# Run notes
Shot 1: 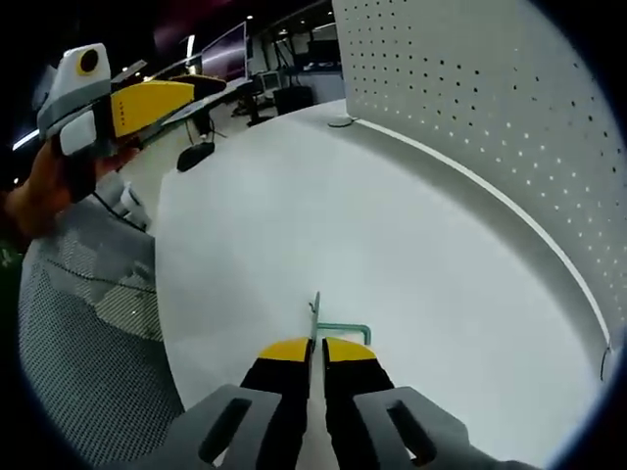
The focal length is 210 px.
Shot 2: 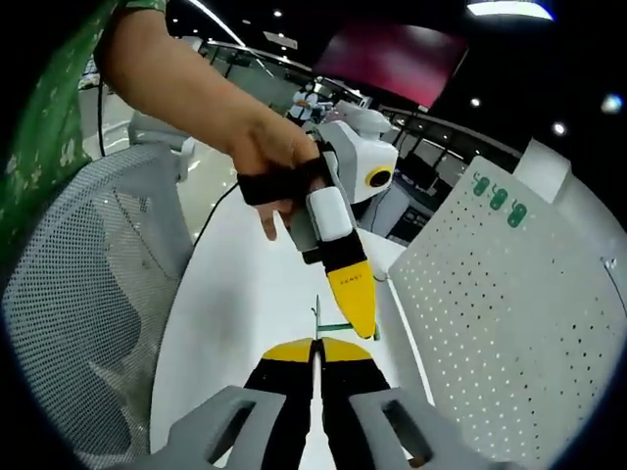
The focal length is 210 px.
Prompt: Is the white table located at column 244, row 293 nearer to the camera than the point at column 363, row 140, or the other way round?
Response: The point at column 363, row 140.

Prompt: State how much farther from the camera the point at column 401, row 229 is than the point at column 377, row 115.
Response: 206.0 centimetres.

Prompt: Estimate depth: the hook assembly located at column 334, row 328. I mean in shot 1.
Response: 13.9 centimetres.

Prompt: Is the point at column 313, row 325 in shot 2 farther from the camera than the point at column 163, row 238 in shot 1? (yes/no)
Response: Yes.

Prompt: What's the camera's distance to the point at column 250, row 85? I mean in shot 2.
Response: 426.8 centimetres.

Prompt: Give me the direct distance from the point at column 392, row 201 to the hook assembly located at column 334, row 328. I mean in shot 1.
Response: 14.8 centimetres.

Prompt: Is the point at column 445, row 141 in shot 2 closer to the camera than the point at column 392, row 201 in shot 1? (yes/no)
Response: No.

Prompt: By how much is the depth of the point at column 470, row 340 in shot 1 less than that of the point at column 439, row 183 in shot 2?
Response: 311.0 centimetres.

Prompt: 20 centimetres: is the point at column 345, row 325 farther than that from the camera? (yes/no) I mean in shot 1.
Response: No.

